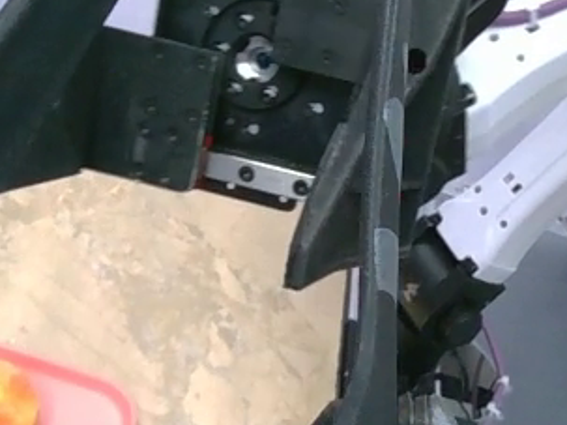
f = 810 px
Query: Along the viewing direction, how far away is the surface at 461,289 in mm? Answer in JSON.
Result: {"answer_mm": 582}
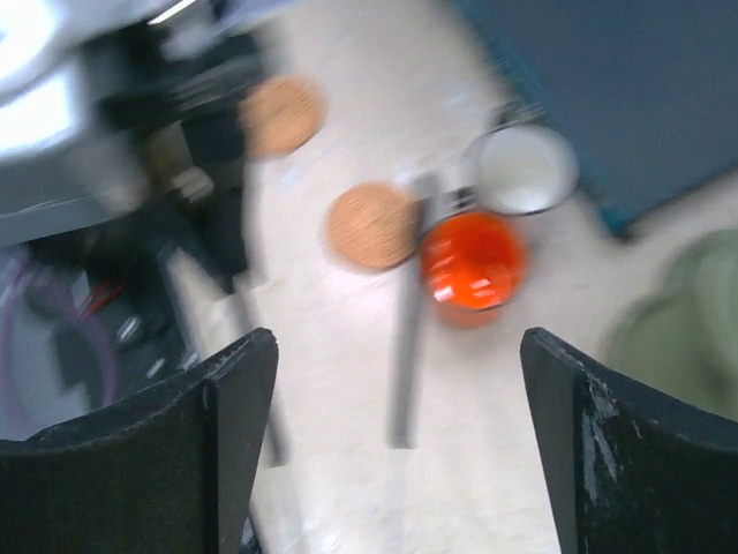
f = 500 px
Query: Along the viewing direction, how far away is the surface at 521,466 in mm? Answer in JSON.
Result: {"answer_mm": 438}
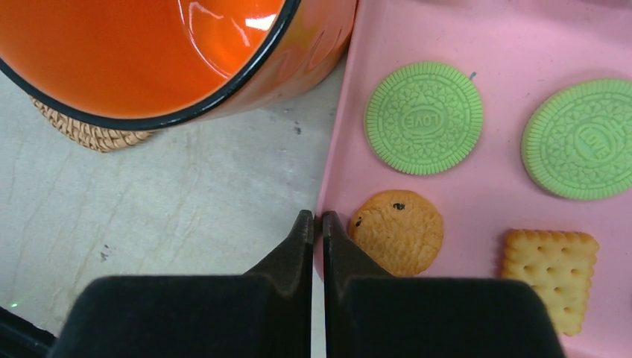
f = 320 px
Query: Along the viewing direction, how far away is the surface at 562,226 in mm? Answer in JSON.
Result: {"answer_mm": 130}
